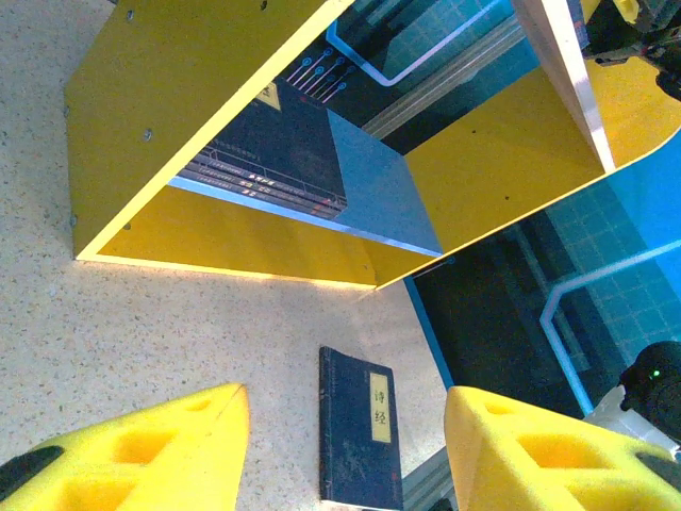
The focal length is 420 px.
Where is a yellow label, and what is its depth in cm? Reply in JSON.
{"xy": [379, 398], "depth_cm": 59.0}
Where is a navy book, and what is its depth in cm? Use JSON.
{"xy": [360, 476], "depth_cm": 49.3}
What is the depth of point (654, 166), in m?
0.69
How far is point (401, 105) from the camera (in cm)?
93.5
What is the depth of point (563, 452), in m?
0.07
